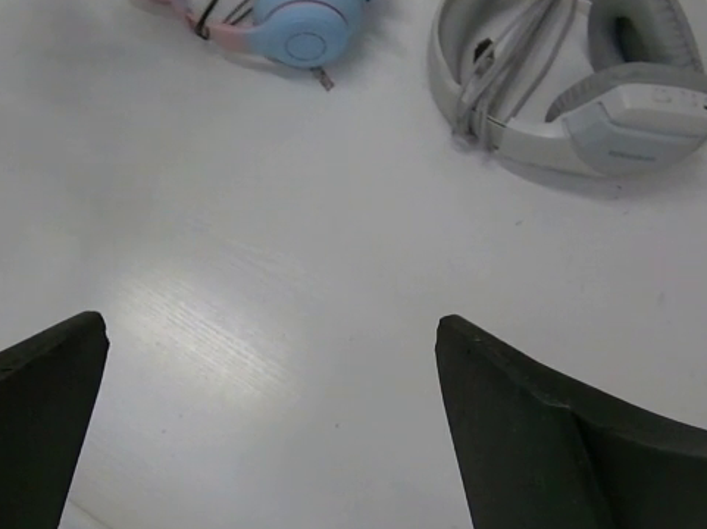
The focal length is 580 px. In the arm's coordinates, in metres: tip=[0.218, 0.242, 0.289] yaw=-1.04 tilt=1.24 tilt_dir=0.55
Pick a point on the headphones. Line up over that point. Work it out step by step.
Headphones: pixel (651, 103)
Spot straight below the gripper: (306, 420)
Gap right in the picture: about 0.233 m
Gap up in the picture: about 0.193 m
Picture right, in the arm's axes = (cos(yaw), sin(yaw)) = (cos(-1.04), sin(-1.04)) = (0.506, -0.862)
Picture up, in the arm's axes = (-sin(yaw), cos(yaw)) = (0.862, 0.506)
Move = gap right * picture right + gap up * picture up = 0.233 * (0.506, -0.862) + 0.193 * (0.862, 0.506) = (0.284, -0.103) m
Goal = tip + move = (0.218, 0.242) + (0.284, -0.103) = (0.502, 0.139) m
Length of the move = sqrt(0.284^2 + (-0.103)^2) = 0.302 m
Already lined up (within 0.02 m)? 0.302 >= 0.02, so no
